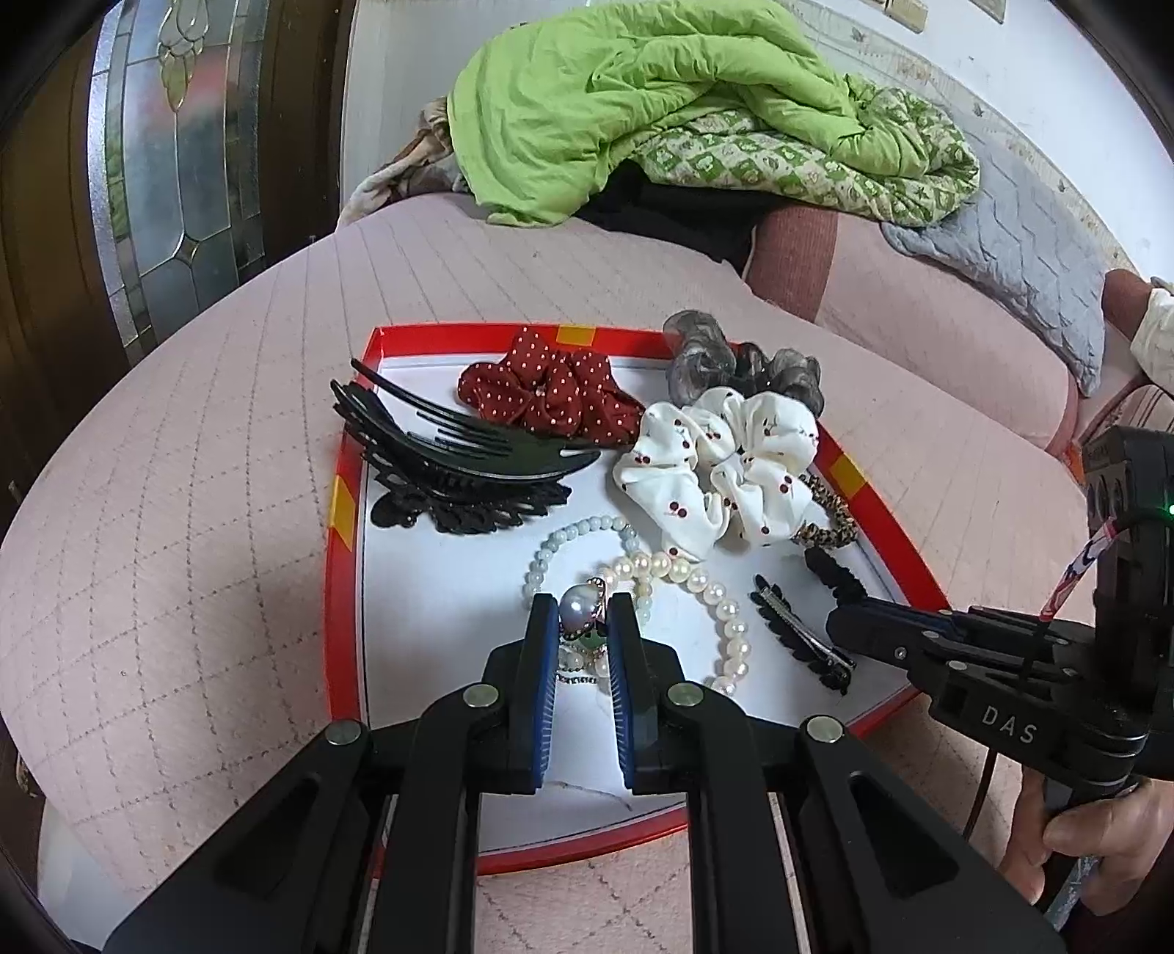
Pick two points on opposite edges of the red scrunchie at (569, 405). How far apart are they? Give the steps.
Real span ≈ 9.0 cm
Edges: (472, 364), (642, 412)
Span in the image = √((642 - 472)² + (412 - 364)²) = 177 px
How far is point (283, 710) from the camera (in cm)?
11.8
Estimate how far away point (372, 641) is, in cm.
14.1
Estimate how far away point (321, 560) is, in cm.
16.1
